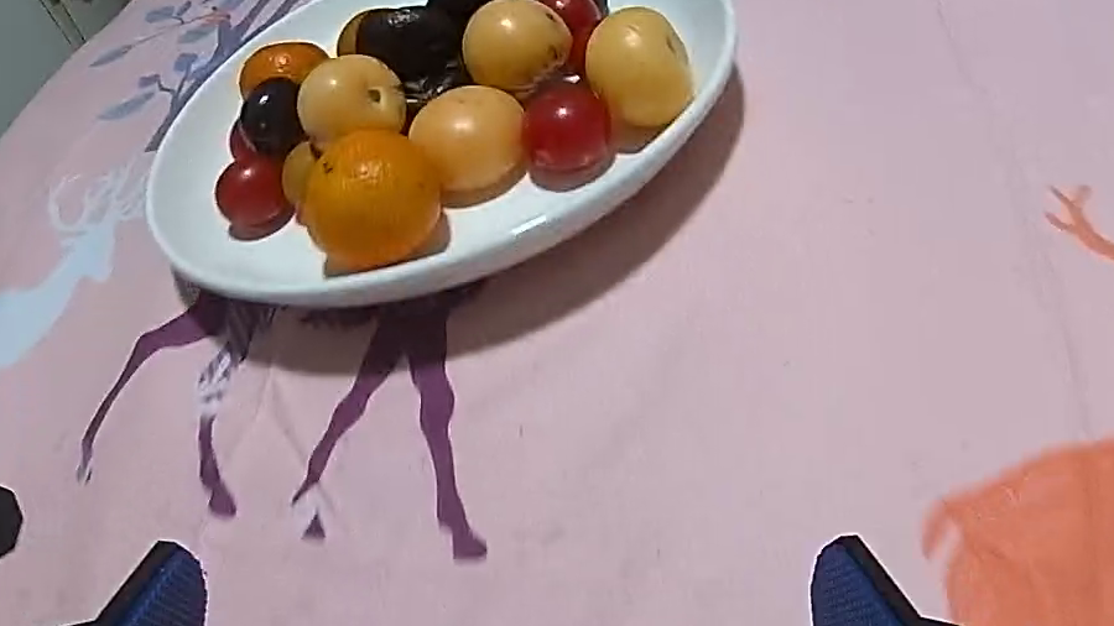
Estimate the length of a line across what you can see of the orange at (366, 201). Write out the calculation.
Actual size: about 4.6 cm
Endpoints: (309, 230), (435, 168)
Size in the image = sqrt((435 - 309)^2 + (230 - 168)^2) = 140 px
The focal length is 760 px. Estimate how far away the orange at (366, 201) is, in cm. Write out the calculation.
Depth = focal length * actual size / size in the image = 760 * 4.6 / 140 = 25.0 cm
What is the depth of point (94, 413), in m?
0.27
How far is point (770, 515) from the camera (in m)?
0.18
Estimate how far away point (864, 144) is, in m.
0.25
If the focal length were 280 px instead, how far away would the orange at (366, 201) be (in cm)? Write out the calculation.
Depth = focal length * actual size / size in the image = 280 * 4.6 / 140 = 9.2 cm
